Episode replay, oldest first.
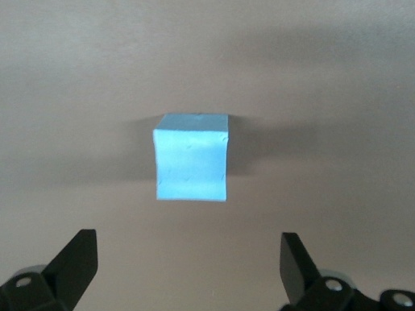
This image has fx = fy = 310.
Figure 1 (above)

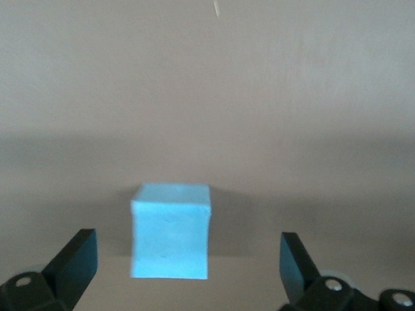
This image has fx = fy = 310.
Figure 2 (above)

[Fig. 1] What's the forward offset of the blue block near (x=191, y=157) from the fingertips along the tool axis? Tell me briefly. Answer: 0.089 m forward.
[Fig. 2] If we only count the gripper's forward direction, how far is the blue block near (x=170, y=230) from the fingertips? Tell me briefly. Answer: About 0.072 m along the axis.
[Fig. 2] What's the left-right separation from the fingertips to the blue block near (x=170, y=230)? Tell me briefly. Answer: Just about 0.019 m to the left.
